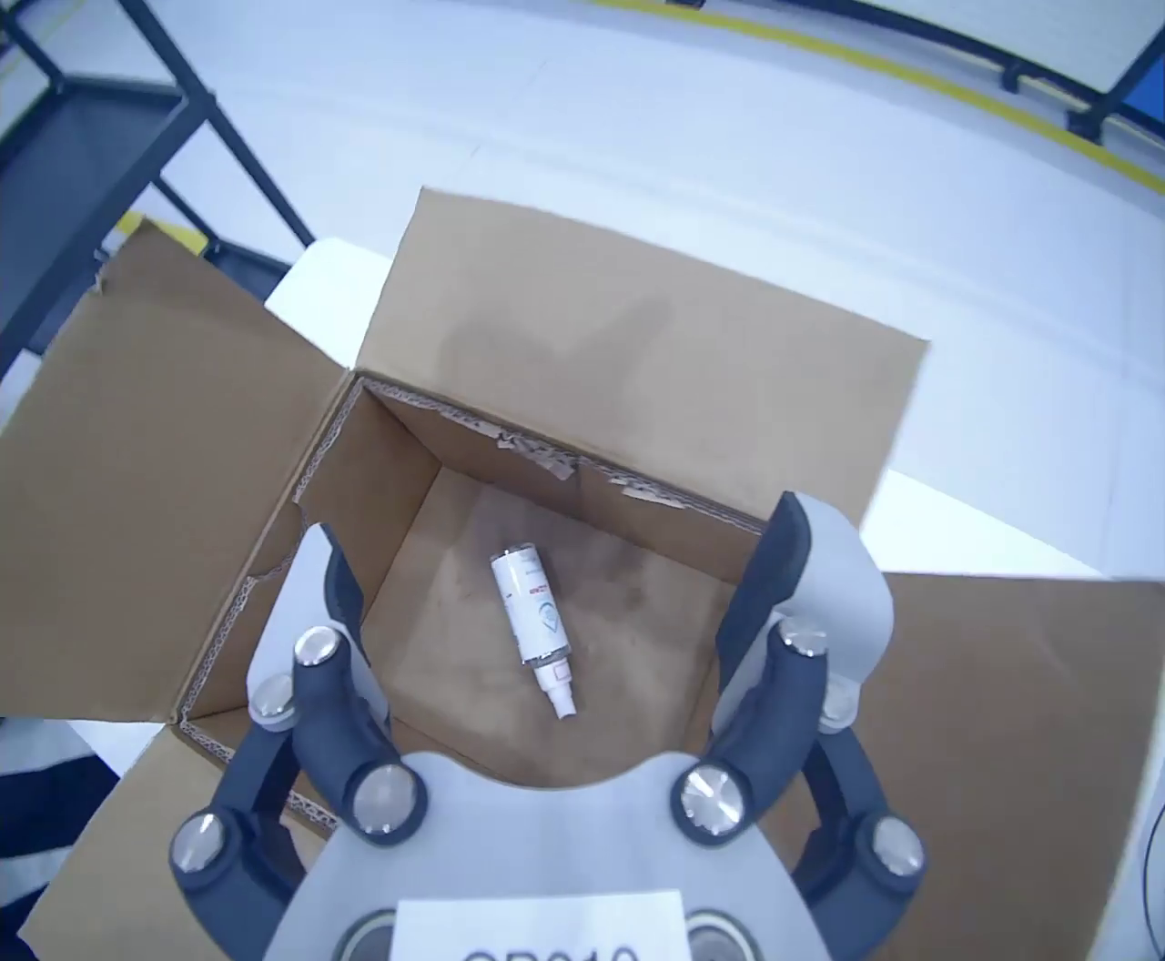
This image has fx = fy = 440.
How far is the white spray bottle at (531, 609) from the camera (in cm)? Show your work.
Actual size: about 13.5 cm
Edge pixels: (511, 547), (566, 716)
Size in the image = sqrt((566 - 511)^2 + (716 - 547)^2) = 178 px
Depth = focal length * actual size / size in the image = 440 * 13.5 / 178 = 33.4 cm
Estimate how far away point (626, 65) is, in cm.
149.4
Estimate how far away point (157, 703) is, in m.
0.225
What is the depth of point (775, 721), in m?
0.066
